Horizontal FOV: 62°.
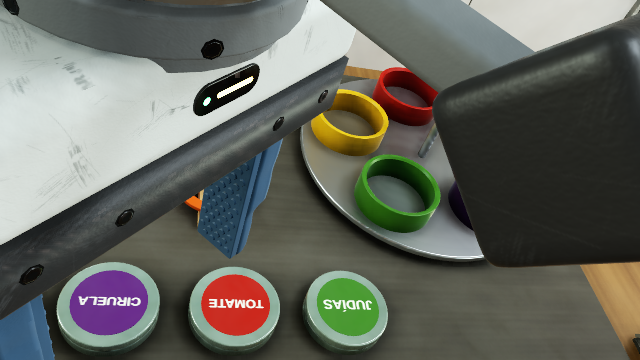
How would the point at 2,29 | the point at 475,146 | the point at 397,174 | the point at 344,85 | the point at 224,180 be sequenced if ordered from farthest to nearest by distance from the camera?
the point at 344,85, the point at 397,174, the point at 224,180, the point at 2,29, the point at 475,146

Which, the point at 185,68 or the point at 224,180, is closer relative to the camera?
the point at 185,68

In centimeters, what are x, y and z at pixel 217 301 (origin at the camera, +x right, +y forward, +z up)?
(-6.5, 34.0, -7.7)

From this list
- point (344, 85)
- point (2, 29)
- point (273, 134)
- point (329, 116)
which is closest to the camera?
point (2, 29)

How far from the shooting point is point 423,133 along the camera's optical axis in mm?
522

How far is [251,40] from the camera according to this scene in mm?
94

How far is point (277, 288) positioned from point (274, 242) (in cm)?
4.0

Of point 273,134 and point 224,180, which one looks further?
point 224,180

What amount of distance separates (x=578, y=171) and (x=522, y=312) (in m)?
0.399

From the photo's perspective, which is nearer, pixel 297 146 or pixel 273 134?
pixel 273 134

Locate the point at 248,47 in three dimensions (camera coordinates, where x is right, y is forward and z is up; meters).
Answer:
(-0.013, 0.095, 0.024)

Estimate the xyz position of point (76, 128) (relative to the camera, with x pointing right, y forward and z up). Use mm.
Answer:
(-38, 84, 8)

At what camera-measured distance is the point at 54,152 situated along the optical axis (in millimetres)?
83

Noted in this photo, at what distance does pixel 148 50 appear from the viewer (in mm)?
86

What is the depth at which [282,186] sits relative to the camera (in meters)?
0.442

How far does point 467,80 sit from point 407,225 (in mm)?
362

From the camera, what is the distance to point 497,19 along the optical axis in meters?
1.869

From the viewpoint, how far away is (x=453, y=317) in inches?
15.58

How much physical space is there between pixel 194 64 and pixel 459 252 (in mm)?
365

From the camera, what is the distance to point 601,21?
1.931 meters

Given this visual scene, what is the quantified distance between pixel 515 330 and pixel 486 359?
40 mm

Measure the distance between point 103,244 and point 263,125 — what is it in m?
0.049

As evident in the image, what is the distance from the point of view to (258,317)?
0.340 m
